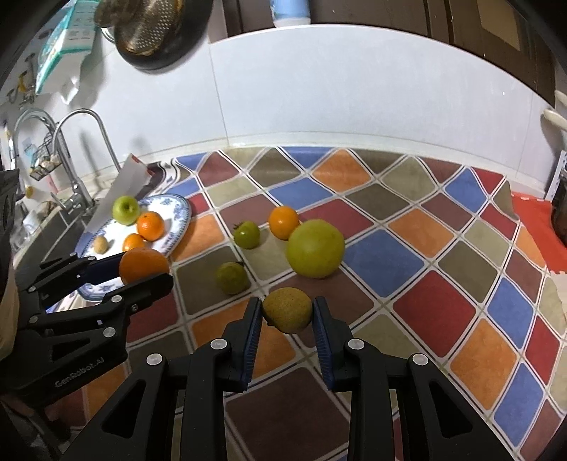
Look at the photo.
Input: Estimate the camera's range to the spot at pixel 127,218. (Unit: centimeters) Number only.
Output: 28
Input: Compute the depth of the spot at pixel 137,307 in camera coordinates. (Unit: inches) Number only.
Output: 4
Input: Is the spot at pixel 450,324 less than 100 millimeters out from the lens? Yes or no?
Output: no
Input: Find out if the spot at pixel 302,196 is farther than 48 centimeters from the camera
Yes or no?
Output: no
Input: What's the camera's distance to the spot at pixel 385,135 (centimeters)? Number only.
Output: 29
